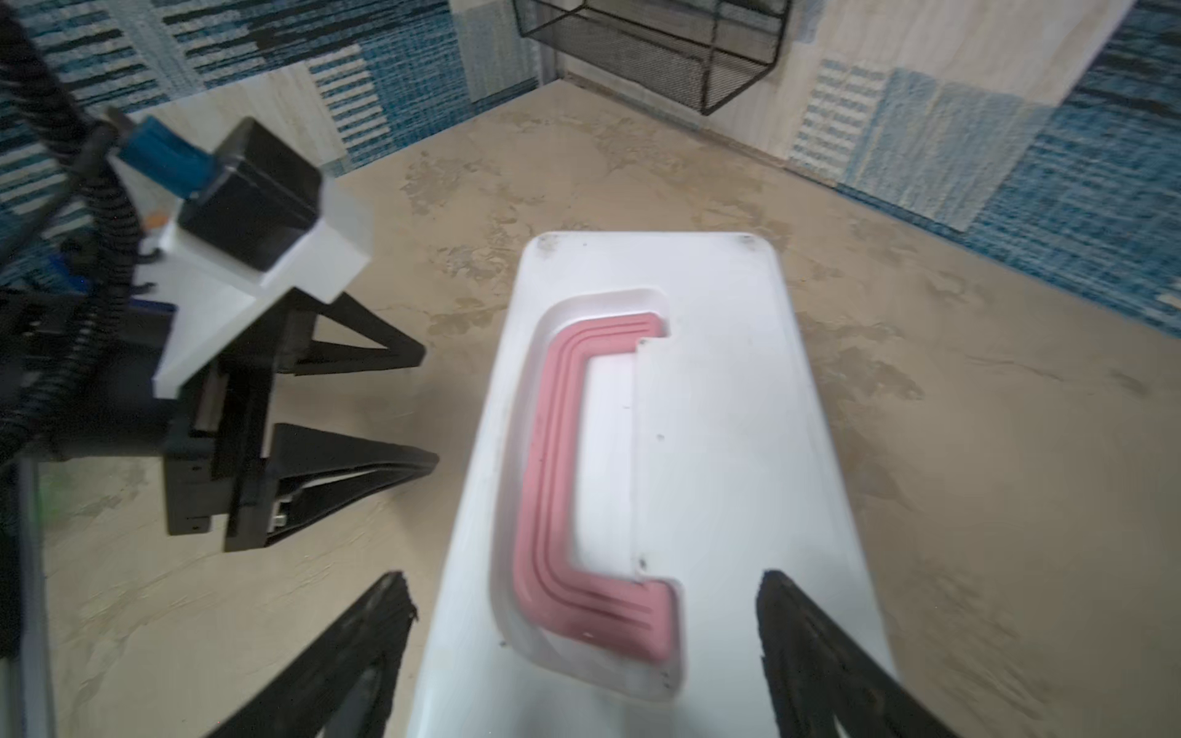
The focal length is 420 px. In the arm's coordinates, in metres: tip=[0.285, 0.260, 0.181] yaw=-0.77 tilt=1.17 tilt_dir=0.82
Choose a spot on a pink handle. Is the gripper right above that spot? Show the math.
Pink handle: pixel (612, 613)
Where the gripper would land: (585, 639)
Error right in the picture ~ 0.009 m
Error up in the picture ~ 0.007 m
Picture right, in the arm's axes = (cos(yaw), sin(yaw)) = (cos(-0.77), sin(-0.77)) = (0.718, -0.696)
Picture up, in the arm's axes = (-sin(yaw), cos(yaw)) = (0.696, 0.718)
Move = error right * picture right + error up * picture up = 0.009 * (0.718, -0.696) + 0.007 * (0.696, 0.718) = (0.011, -0.001) m
Goal = tip + move = (0.285, 0.260) + (0.011, -0.001) = (0.296, 0.259) m
Distance to move = sqrt(0.011**2 + (-0.001)**2) = 0.011 m
Lined up (within 0.02 m)? 0.011 < 0.02, so yes
